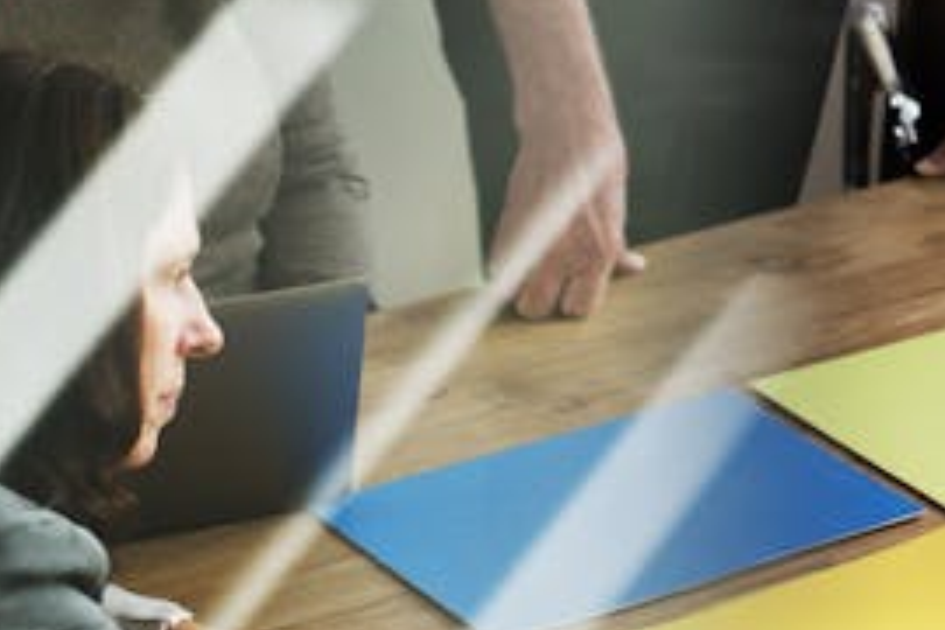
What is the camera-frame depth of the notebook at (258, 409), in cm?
182.0
